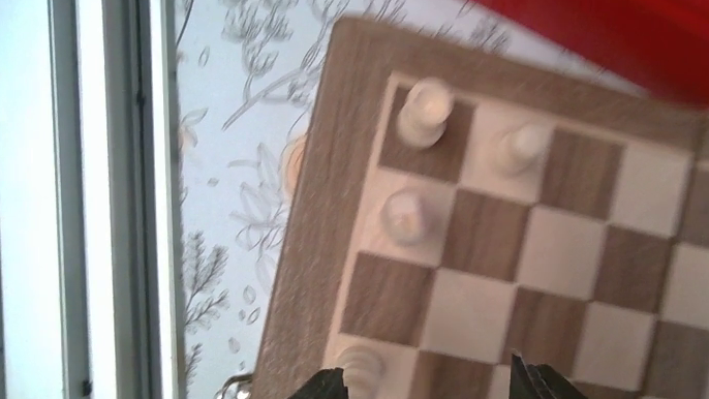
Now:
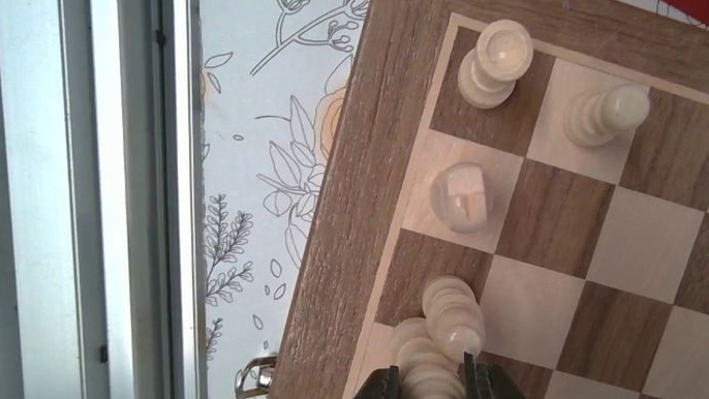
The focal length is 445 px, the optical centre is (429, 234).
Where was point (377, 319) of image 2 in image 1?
[342, 330]
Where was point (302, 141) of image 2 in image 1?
[270, 182]
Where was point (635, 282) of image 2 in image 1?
[557, 284]
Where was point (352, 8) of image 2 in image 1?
[309, 71]
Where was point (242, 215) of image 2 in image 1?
[218, 249]
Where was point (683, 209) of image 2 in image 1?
[589, 221]
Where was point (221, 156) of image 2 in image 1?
[198, 199]
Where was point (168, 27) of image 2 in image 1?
[147, 90]
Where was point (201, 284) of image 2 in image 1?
[180, 315]
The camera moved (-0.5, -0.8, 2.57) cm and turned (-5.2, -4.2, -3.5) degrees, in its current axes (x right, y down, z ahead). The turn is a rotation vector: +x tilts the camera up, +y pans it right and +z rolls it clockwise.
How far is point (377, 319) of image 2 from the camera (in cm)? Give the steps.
Match in image 1: (342, 330)
Lens distortion: small
Without the rotation = (342, 330) rotated by (5.2, 4.2, 3.5) degrees = (372, 283)
Disparity in y = 283 − 319 = -36 px
Pixels from centre = 283 − 234 = 49 px
Depth = (focal length × move down − pixels from centre × move ahead) / disparity = (445 × (-0.8) − 49 × 2.57) / (-36) = (-356 − 125.93) / (-36) = -481.93 / (-36) = 13.4 cm
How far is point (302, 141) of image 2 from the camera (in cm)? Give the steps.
Match in image 1: (270, 182)
Lens distortion: small
Without the rotation = (270, 182) rotated by (5.2, 4.2, 3.5) degrees = (308, 134)
Disparity in y = 134 − 141 = -7 px, too small to triangulate
Depth by eye ≈ 15.5 cm
